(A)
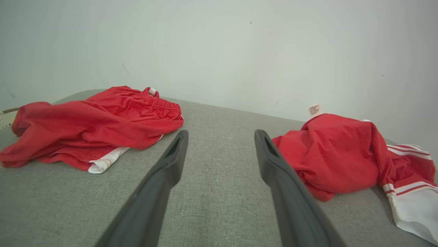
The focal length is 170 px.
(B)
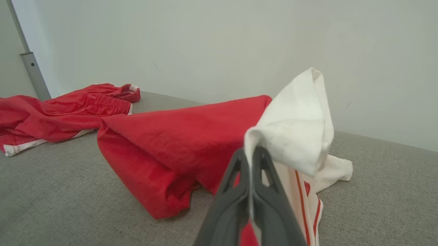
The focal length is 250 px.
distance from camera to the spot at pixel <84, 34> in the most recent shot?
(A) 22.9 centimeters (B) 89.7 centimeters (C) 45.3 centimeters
(B)
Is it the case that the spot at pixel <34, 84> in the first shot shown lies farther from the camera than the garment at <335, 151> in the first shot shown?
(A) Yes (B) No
(A)
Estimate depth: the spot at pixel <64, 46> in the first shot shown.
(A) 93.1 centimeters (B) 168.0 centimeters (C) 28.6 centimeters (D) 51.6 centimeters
(D)
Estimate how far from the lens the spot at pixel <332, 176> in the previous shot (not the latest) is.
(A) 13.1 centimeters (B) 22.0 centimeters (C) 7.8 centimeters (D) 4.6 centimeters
(B)
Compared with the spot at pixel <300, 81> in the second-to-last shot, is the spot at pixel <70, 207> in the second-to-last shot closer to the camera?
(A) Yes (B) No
(A)
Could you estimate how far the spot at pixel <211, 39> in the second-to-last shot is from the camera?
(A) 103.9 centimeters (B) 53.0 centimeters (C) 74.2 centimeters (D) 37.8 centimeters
(B)
